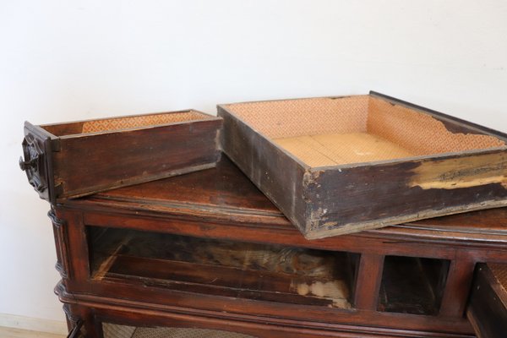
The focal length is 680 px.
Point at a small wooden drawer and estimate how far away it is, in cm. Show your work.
Location: (117, 152)
Edges: (19, 164), (217, 137)
Apparent size = √((217 - 19)² + (164 - 137)²) = 200 px
Physical size ≈ 42.0 cm
Depth = focal length × physical size / apparent size = 680 × 42.0 / 200 = 142.8 cm
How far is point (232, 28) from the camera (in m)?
1.774
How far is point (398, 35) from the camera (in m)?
1.744
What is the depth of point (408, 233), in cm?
130.1
